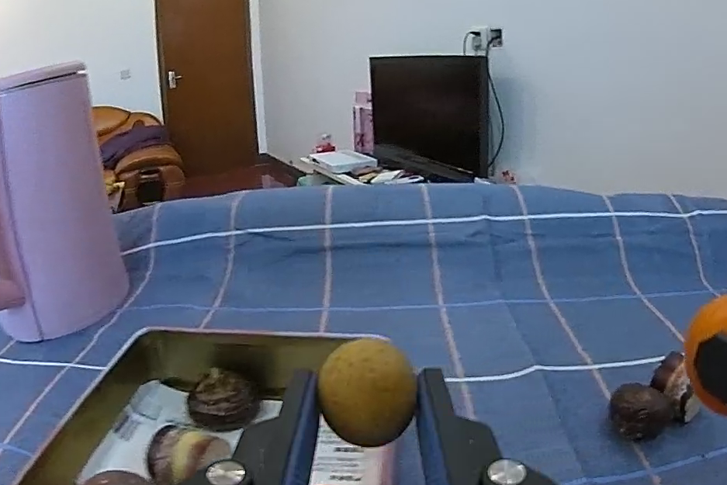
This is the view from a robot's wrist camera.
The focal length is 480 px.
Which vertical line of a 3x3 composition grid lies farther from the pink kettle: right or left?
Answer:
Right.
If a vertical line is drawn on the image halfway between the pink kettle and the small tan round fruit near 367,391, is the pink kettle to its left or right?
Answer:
Left.
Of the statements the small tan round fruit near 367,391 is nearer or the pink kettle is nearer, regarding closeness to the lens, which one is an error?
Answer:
The pink kettle is nearer.
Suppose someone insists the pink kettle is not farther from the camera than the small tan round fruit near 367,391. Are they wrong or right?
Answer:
Wrong.
